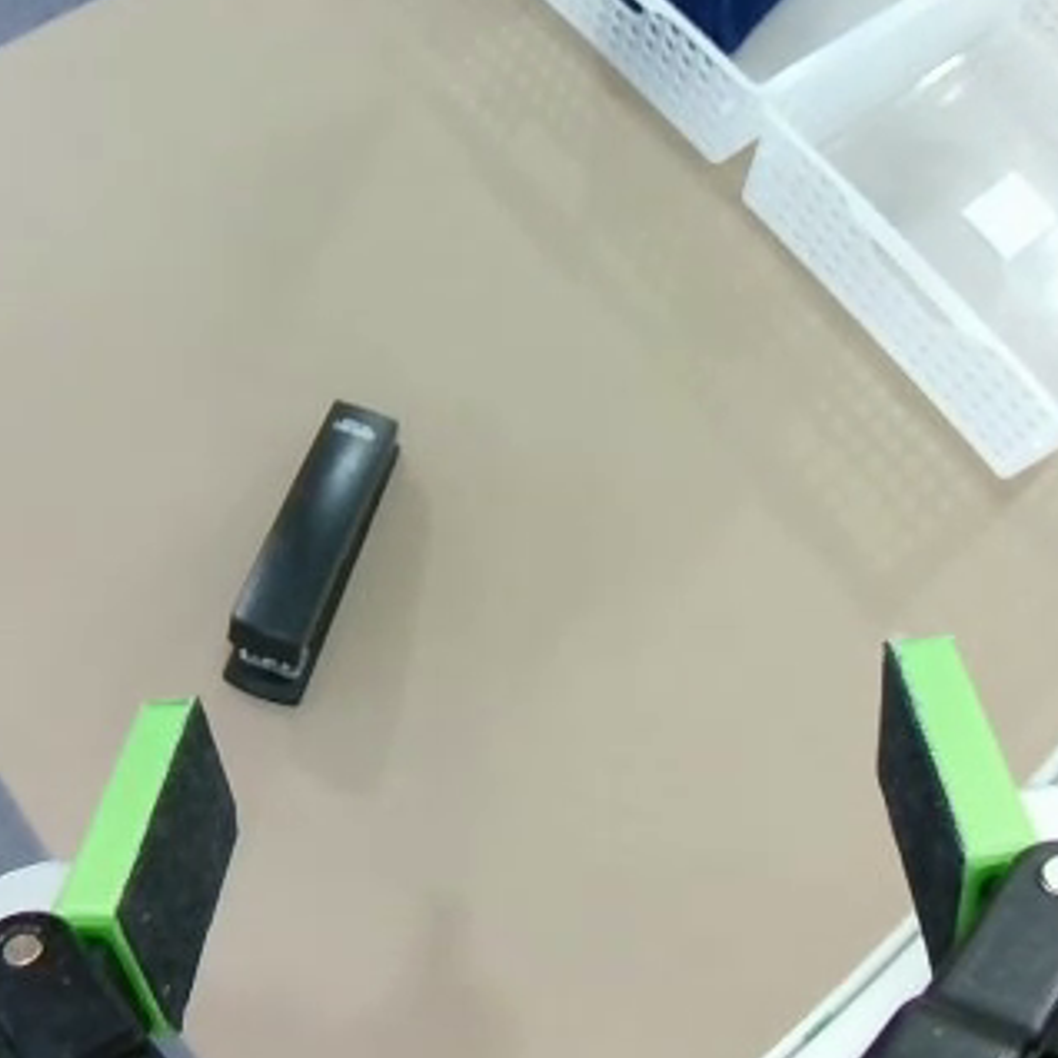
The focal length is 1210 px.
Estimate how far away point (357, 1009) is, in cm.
41.1
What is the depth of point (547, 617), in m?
0.490
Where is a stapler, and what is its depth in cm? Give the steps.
Position in the image: (314, 550)
Edges: (252, 692), (364, 407)
Size in pixels = √((364 − 252)² + (692 − 407)²) = 306 px
Real size ≈ 12.1 cm
Distance = focal length × real size ÷ size in pixels = 1210 × 12.1 ÷ 306 = 47.8 cm
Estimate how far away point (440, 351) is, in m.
0.541
